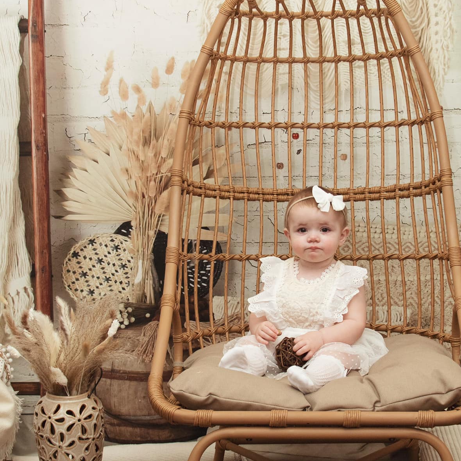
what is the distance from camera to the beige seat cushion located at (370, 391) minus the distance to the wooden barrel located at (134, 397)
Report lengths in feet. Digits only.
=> -1.9
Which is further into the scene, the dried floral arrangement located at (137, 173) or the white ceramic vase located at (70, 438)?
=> dried floral arrangement
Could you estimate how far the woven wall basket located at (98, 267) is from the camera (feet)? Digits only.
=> 8.9
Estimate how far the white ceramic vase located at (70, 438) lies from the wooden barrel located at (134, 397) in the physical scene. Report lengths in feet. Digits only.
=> 1.4
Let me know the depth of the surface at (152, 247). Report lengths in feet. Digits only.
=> 9.0
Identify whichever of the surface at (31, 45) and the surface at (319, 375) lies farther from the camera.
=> surface at (31, 45)
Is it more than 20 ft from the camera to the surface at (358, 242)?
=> no
